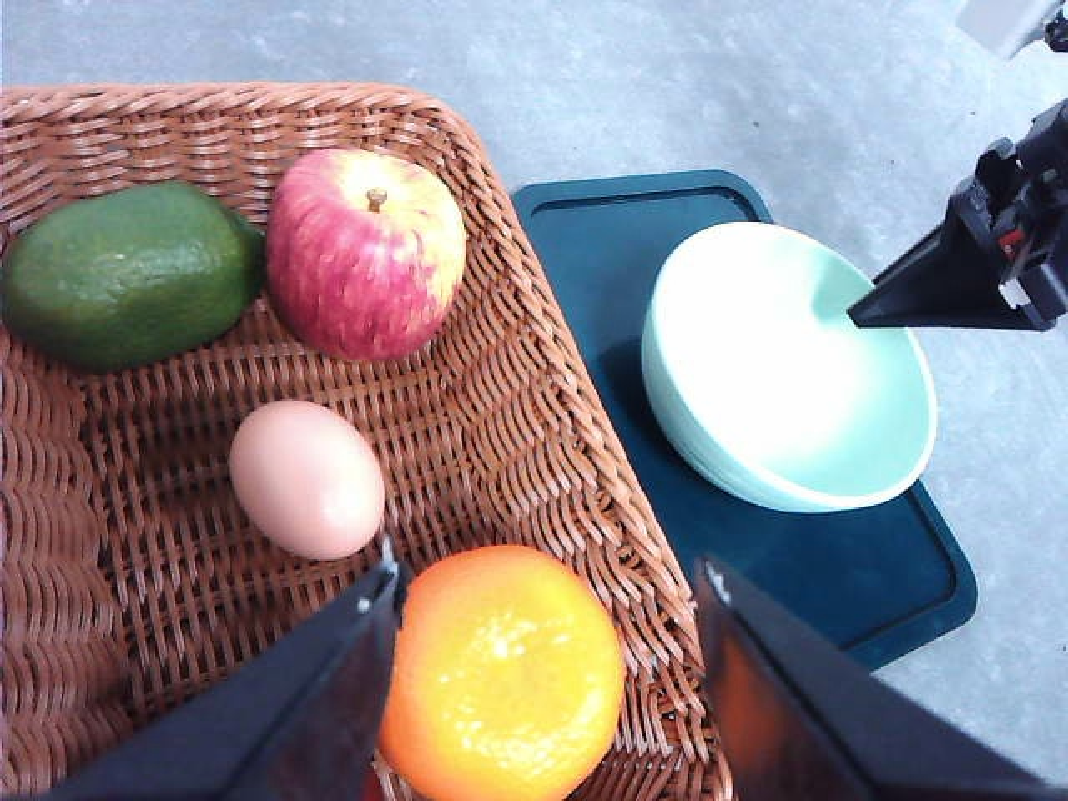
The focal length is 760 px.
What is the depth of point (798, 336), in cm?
38.5
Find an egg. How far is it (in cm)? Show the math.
Pixel: (306, 474)
Opposite edges: (246, 417), (369, 540)
Apparent size = sqrt((369 - 246)**2 + (540 - 417)**2) = 174 px
Real size ~ 5.8 cm
Depth = focal length * real size / apparent size = 760 * 5.8 / 174 = 25.3 cm
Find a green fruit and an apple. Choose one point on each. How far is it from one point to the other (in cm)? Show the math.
Green fruit: pixel (130, 276), depth ~ 23.8 cm
Apple: pixel (364, 226), depth ~ 25.3 cm
Offset in the image plane ~ 7.2 cm
Depth offset = 25.3 - 23.8 = 1.5 cm
Straight-line distance = sqrt(offset in the image plane**2 + depth offset**2) = sqrt(7.2**2 + 1.5**2) = 7.4 cm
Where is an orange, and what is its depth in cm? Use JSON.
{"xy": [506, 693], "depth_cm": 21.2}
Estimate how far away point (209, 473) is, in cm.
26.9
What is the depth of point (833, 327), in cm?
38.0
